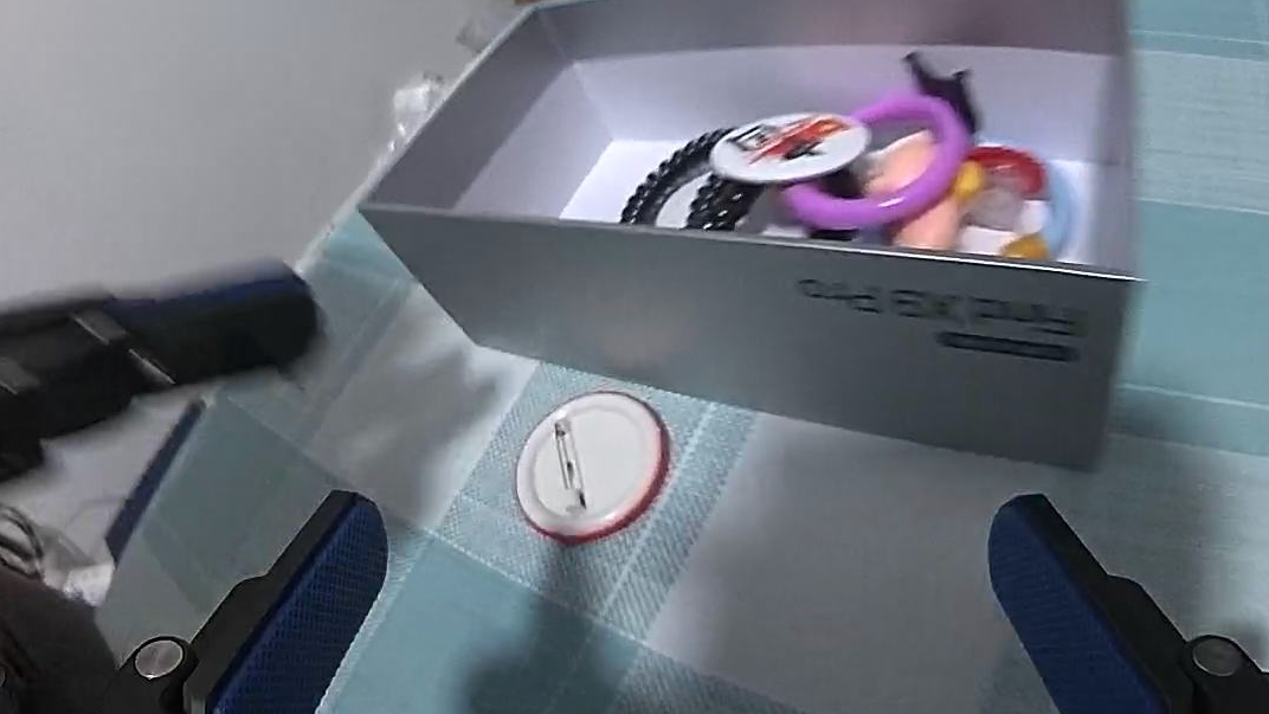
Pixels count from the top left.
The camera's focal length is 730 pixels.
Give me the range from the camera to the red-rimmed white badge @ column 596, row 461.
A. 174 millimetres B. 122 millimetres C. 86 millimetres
A.
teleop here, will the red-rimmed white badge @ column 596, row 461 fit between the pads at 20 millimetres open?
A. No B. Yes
A.
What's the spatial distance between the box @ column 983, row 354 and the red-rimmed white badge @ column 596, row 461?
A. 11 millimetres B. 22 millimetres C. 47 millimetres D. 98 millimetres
D.
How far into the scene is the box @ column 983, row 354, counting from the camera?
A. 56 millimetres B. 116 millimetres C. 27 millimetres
B.
